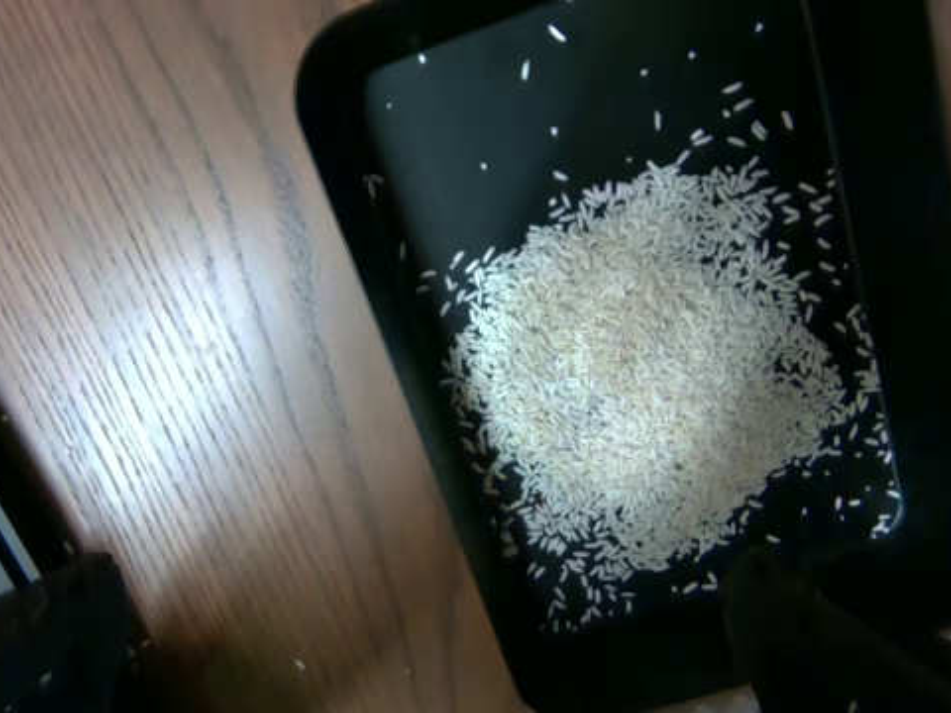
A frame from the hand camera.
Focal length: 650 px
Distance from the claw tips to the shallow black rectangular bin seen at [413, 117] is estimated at 18 centimetres.
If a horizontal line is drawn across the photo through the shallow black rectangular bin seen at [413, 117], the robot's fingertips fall below it.
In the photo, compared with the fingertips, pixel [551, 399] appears higher.
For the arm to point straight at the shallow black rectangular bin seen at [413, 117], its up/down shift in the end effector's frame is 5 centimetres up.
